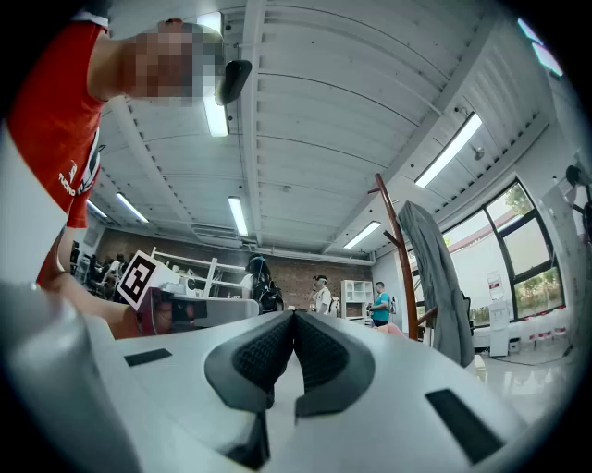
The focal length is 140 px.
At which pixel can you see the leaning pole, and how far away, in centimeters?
[397, 242], 45.5 centimeters

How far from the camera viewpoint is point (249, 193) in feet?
7.934

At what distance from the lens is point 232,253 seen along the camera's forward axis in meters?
3.923

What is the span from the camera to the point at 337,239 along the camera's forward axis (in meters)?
3.370

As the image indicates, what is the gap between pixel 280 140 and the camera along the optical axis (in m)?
1.569

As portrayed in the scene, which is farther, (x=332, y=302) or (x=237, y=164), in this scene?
(x=332, y=302)

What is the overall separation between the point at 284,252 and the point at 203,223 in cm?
235.2

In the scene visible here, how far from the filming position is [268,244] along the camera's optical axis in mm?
4046

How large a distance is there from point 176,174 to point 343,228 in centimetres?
356.4

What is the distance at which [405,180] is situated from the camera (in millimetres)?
1882

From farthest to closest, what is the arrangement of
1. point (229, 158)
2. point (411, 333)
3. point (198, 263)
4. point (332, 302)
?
point (198, 263)
point (332, 302)
point (229, 158)
point (411, 333)

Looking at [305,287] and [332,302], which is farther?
[305,287]

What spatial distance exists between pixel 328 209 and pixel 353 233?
1.206 metres

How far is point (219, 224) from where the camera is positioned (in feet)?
10.804

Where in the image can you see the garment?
(443, 282)

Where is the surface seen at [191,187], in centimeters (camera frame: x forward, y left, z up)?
(227.5, 207.2, 95.7)

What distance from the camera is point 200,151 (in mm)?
1649

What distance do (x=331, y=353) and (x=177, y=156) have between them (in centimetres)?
288.1

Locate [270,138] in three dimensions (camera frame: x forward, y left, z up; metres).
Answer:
(1.537, 0.331, 1.250)
